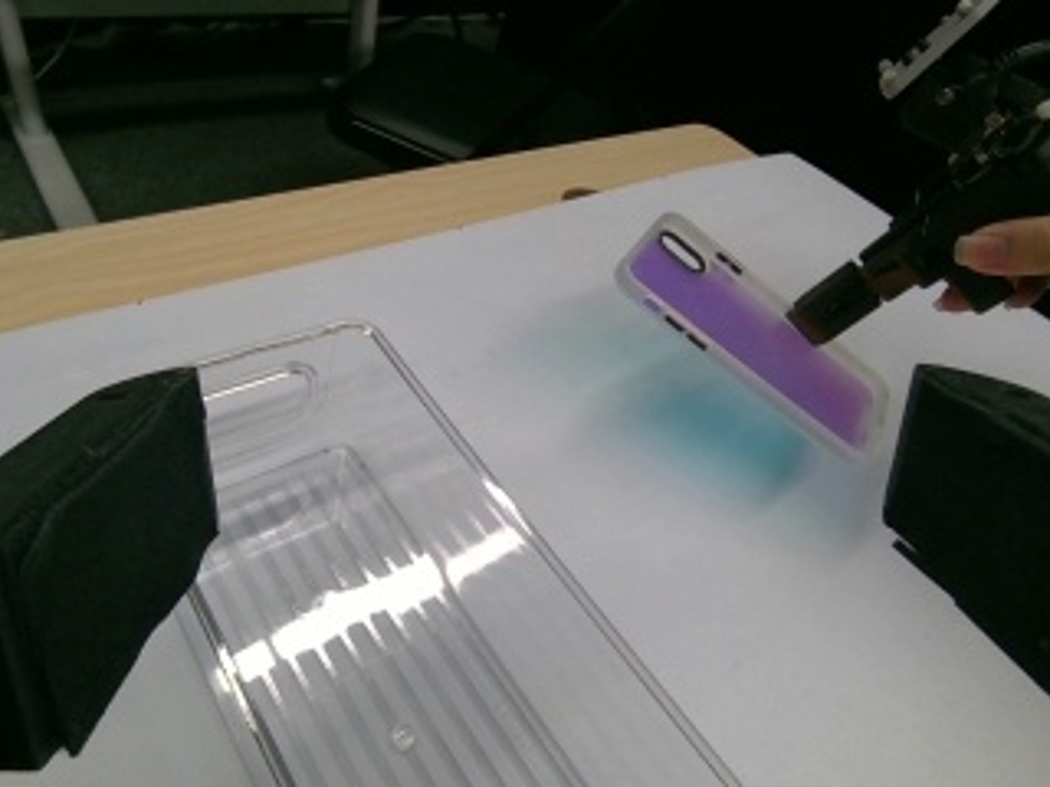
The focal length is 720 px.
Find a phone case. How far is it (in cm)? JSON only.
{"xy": [680, 277], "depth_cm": 34.4}
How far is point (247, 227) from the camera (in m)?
0.445
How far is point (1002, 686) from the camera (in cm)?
31.6
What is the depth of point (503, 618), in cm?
28.4
